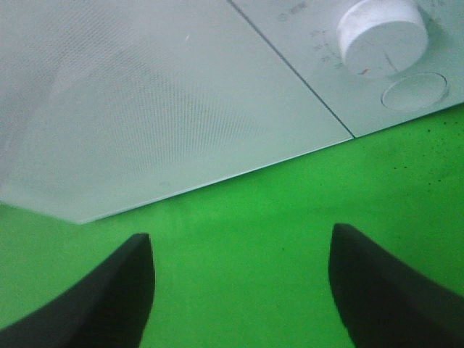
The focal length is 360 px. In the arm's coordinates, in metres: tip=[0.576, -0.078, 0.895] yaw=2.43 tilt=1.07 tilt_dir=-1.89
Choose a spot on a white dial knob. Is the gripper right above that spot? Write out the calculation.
White dial knob: at (382, 35)
Spot straight below the gripper: (366, 321)
Offset right in the image ≈ 0.063 m
Offset up in the image ≈ 0.088 m
Image right, in the arm's axes = (cos(yaw), sin(yaw)) = (cos(2.43), sin(2.43)) = (-0.757, 0.653)
Image up, in the arm's axes = (-sin(yaw), cos(yaw)) = (-0.653, -0.757)
Move = offset right × image right + offset up × image up = 0.063 × (-0.757, 0.653) + 0.088 × (-0.653, -0.757) = (-0.105, -0.025) m
New position = tip + move = (0.576, -0.078) + (-0.105, -0.025) = (0.471, -0.103) m
Distance to move = √((-0.105)² + (-0.025)²) = 0.108 m
Lined up (within 0.02 m)? 0.108 ≥ 0.02, so no
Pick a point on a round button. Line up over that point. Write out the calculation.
Round button: at (416, 92)
Spot straight below the gripper: (366, 321)
Offset right in the image ≈ 0.069 m
Offset up in the image ≈ 0.099 m
Image right, in the arm's axes = (cos(yaw), sin(yaw)) = (cos(2.43), sin(2.43)) = (-0.757, 0.653)
Image up, in the arm's axes = (-sin(yaw), cos(yaw)) = (-0.653, -0.757)
Move = offset right × image right + offset up × image up = 0.069 × (-0.757, 0.653) + 0.099 × (-0.653, -0.757) = (-0.117, -0.030) m
New position = tip + move = (0.576, -0.078) + (-0.117, -0.030) = (0.459, -0.108) m
Distance to move = √((-0.117)² + (-0.030)²) = 0.121 m
Lined up to begin with (within 0.02 m)? 0.121 ≥ 0.02, so no
